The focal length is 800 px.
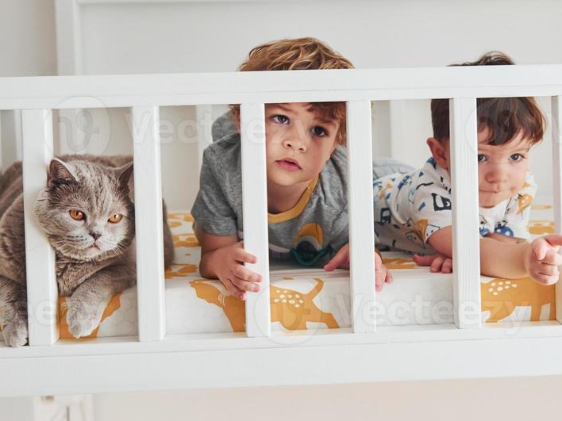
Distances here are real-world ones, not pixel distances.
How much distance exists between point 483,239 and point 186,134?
0.90 meters

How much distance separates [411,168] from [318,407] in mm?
563

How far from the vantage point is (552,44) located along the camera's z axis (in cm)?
168

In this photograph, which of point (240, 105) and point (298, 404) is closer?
point (240, 105)

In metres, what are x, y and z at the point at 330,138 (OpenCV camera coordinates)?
(0.06, -0.09, 1.02)

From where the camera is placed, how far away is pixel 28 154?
0.89m

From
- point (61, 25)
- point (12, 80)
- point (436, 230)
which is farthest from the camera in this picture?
point (61, 25)

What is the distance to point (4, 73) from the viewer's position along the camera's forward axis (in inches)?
68.4

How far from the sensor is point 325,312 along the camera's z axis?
93 cm

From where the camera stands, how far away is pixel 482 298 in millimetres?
926

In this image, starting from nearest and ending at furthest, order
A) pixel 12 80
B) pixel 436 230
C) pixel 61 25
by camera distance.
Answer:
1. pixel 12 80
2. pixel 436 230
3. pixel 61 25

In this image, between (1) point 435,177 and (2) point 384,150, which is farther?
(2) point 384,150

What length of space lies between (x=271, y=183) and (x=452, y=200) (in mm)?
288

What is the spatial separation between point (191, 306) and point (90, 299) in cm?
11

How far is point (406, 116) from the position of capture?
1.67 meters

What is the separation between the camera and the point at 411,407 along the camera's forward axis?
170 cm

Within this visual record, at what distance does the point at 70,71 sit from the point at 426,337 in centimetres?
103

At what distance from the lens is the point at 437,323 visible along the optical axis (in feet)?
3.07

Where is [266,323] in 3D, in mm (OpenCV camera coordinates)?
(-15, 125, 906)

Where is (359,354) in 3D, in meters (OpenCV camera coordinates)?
(0.09, 0.16, 0.91)

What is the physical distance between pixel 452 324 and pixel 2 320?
50cm

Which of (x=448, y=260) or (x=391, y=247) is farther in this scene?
(x=391, y=247)

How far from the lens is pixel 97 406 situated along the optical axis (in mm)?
1714
